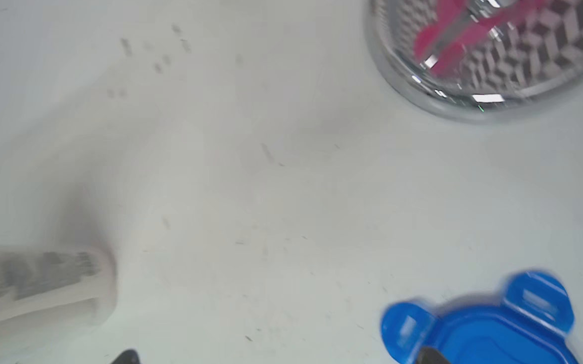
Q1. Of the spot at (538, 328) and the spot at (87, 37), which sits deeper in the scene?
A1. the spot at (87, 37)

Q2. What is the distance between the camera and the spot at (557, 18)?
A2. 7.8 inches

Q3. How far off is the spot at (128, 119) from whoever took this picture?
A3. 11.1 inches

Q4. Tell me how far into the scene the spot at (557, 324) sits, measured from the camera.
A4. 7.7 inches

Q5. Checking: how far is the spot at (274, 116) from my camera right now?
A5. 9.9 inches

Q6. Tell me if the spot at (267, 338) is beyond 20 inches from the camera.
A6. no

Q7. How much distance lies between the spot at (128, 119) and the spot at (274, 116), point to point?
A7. 5.3 inches

